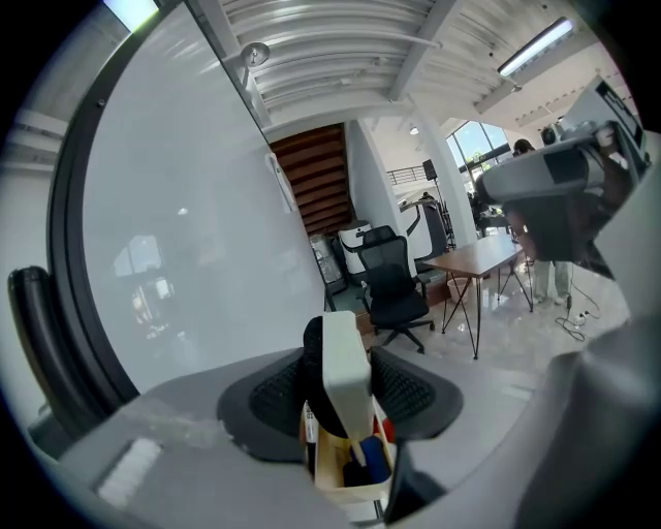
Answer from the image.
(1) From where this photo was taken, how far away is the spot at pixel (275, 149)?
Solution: 174.3 centimeters
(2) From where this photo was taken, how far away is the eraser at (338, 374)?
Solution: 7.3 centimeters
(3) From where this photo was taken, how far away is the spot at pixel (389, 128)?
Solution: 226.4 centimeters
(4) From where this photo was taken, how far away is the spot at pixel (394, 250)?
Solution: 151.1 centimeters
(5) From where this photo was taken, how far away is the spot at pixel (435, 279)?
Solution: 173.4 centimeters
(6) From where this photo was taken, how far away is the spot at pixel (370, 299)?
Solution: 158.1 centimeters
